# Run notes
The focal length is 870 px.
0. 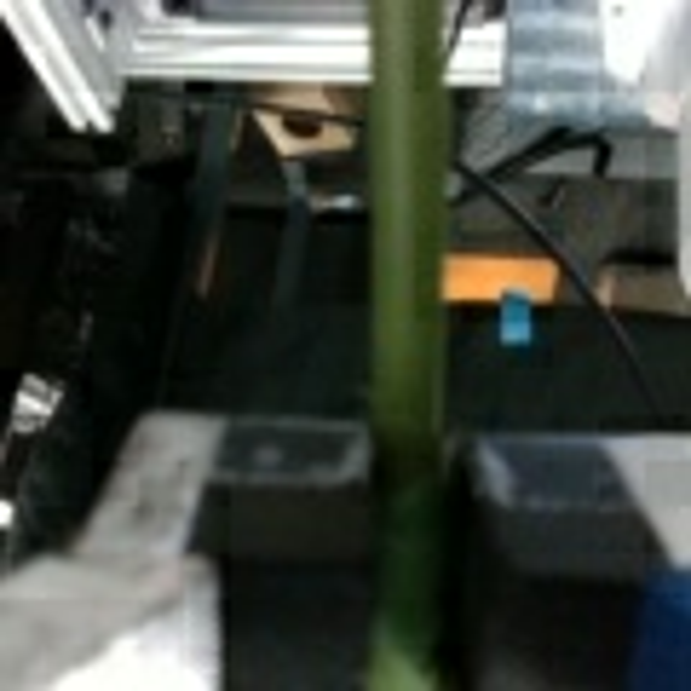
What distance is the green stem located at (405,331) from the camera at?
About 7.4 centimeters from the camera.
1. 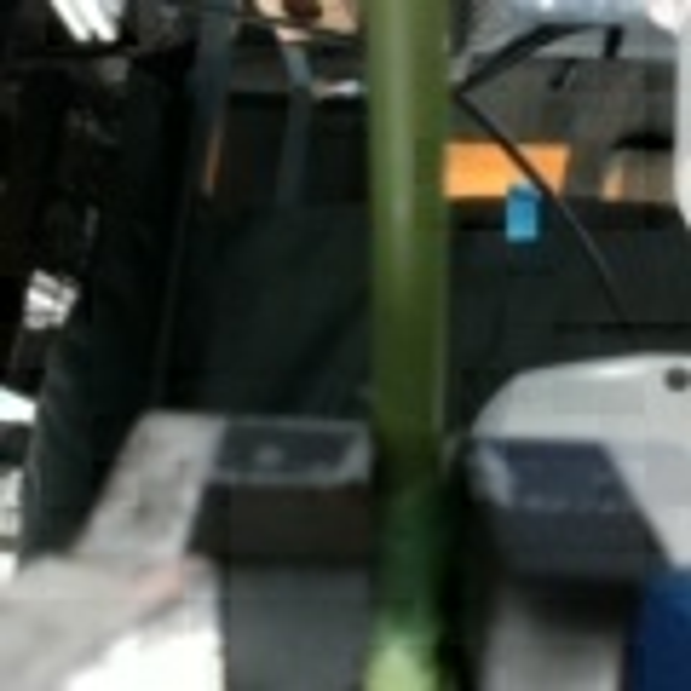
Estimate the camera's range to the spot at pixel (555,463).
Somewhere near 7.0 centimeters.
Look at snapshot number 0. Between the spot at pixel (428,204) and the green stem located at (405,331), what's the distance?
Close to 1.1 centimeters.
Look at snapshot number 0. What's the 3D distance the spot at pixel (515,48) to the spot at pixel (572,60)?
That's roughly 3.5 centimeters.
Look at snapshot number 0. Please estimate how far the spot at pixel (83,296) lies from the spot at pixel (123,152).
About 43.0 centimeters, straight-line.
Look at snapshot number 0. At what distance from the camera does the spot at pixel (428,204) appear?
The spot at pixel (428,204) sits about 7.2 centimeters away.
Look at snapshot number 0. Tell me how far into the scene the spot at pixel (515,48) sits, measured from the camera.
That's 52.6 centimeters.
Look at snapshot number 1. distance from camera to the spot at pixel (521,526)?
Estimated at 6.0 centimeters.
